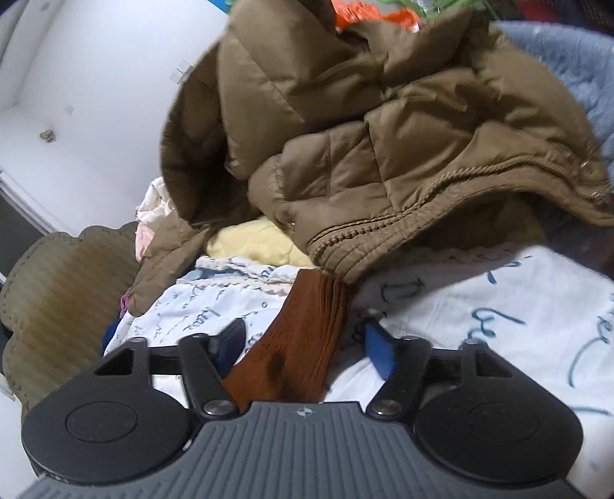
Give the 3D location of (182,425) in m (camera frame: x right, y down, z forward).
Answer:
(-0.025, 0.035, 0.048)

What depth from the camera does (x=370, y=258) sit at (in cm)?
12.8

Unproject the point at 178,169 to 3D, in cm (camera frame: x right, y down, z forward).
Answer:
(-16.0, -11.1, 32.8)

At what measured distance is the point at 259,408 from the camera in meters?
0.06

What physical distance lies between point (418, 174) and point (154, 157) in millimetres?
2266

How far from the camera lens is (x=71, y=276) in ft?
4.49

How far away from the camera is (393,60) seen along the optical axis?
0.13 metres

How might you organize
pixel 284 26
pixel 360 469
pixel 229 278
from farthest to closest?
1. pixel 229 278
2. pixel 284 26
3. pixel 360 469

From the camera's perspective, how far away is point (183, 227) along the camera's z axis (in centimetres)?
42.6

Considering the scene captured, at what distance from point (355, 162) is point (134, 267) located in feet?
6.86

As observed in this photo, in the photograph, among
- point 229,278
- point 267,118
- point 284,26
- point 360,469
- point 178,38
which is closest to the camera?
point 360,469

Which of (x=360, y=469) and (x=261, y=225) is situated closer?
(x=360, y=469)

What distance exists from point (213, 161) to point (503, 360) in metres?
0.36

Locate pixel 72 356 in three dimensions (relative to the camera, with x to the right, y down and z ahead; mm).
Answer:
(-1285, 554, 1128)

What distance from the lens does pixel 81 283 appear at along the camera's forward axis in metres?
1.41

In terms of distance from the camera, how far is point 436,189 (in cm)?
12.6

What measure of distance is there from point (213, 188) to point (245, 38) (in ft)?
0.73

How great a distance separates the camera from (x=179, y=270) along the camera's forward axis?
38.0cm

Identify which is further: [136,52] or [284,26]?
[136,52]

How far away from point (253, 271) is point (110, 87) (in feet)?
7.55

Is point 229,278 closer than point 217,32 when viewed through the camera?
Yes

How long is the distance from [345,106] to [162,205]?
2.708 feet

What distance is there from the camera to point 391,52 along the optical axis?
5.46 inches
